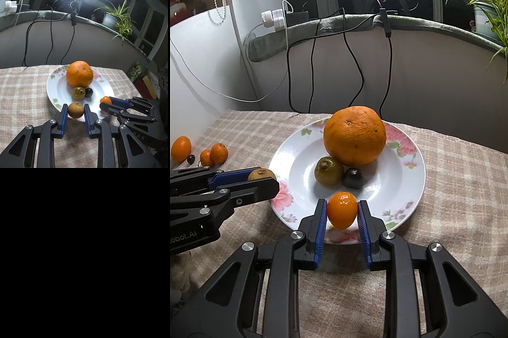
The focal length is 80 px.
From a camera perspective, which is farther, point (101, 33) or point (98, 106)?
point (101, 33)

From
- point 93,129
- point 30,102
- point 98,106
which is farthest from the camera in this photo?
point 98,106

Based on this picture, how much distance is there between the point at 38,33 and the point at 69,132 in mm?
376

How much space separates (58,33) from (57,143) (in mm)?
390

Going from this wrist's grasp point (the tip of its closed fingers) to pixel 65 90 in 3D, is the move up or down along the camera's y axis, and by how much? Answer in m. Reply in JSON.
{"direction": "up", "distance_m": 0.021}

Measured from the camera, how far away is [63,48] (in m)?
0.360

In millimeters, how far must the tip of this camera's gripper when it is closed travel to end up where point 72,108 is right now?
24

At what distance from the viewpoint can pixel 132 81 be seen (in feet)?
2.362

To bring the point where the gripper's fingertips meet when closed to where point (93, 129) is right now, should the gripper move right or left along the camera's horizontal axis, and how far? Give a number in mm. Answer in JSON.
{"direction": "right", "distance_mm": 24}

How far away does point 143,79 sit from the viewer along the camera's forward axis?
24.98 inches

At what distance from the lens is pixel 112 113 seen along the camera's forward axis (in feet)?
0.416

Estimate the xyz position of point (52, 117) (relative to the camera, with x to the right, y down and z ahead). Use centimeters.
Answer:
(-6.4, 7.0, 14.4)

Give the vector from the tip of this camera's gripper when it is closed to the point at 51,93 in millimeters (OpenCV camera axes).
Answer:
(-51, -18, 22)

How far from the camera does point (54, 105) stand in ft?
0.430

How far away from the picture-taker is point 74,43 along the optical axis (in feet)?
1.190

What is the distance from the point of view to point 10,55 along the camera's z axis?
245 millimetres

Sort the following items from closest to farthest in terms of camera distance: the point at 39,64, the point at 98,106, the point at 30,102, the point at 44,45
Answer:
the point at 30,102, the point at 98,106, the point at 44,45, the point at 39,64

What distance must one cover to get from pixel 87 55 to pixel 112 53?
19.0cm

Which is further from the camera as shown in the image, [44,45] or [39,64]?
[39,64]

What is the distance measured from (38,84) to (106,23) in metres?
0.525

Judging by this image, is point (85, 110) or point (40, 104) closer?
point (85, 110)

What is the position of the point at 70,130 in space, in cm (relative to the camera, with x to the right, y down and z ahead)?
(-2.5, 9.4, 13.8)

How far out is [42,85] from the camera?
188mm

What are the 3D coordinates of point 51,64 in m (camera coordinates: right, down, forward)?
(-0.174, -0.108, 0.392)

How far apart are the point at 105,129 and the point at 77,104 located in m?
0.056

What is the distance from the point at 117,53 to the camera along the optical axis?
1.703 ft

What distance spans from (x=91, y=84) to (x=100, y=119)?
0.549 ft
